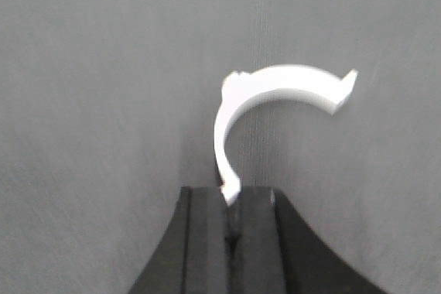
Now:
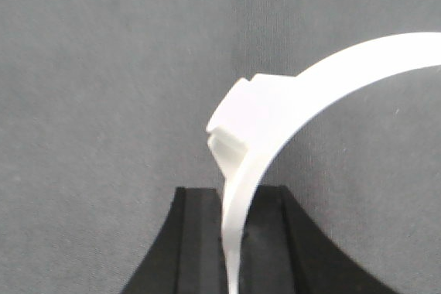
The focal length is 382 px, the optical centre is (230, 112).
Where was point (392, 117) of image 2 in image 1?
[369, 73]
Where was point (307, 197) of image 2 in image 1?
[280, 146]
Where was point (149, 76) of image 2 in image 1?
[123, 25]
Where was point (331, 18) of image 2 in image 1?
out of view
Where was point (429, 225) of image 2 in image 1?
[406, 177]
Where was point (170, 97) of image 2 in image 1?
[143, 46]
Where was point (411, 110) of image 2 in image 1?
[388, 66]
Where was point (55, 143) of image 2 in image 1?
[14, 84]
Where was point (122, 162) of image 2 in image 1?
[85, 105]
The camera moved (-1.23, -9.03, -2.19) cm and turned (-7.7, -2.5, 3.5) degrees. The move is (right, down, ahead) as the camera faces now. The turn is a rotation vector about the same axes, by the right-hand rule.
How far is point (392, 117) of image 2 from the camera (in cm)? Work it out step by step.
Same point in image 1: (369, 73)
Lens distortion: small
Without the rotation = (369, 73) rotated by (7.7, 2.5, -3.5) degrees = (388, 10)
Shift in y = 10 - 117 = -107 px
Pixels from centre = 10 - 112 = -102 px
Depth = (focal length * move down - pixels from centre * move ahead) / shift = (382 * (-9.03) - (-102) * (-2.19)) / (-107) = (-3449.46 - 223.38) / (-107) = -3672.84 / (-107) = 34.3 cm
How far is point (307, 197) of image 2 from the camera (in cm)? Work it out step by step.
Same point in image 1: (280, 146)
Lens distortion: small
Without the rotation = (280, 146) rotated by (7.7, 2.5, -3.5) degrees = (297, 91)
Shift in y = 91 - 197 = -106 px
Pixels from centre = 91 - 112 = -21 px
Depth = (focal length * move down - pixels from centre * move ahead) / shift = (382 * (-9.03) - (-21) * (-2.19)) / (-106) = (-3449.46 - 45.99) / (-106) = -3495.45 / (-106) = 33.0 cm
